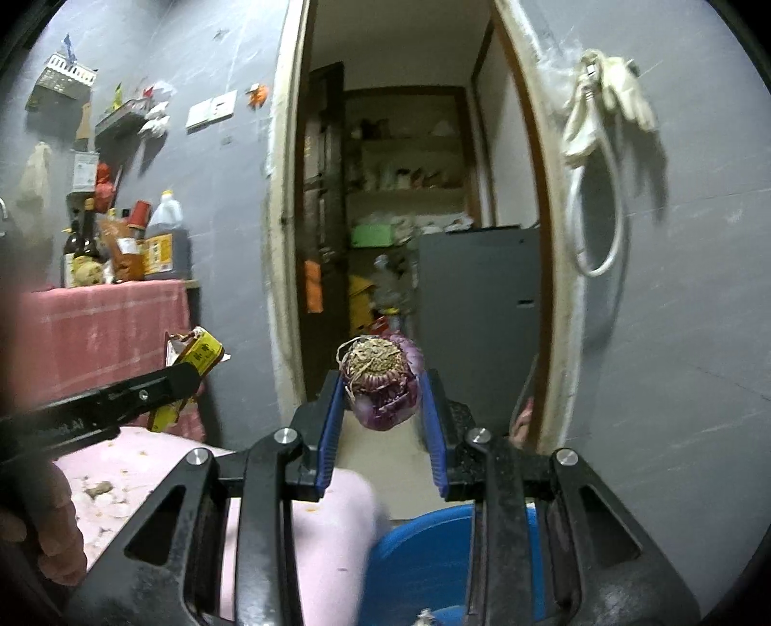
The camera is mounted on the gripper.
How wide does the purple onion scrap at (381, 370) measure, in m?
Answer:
0.031 m
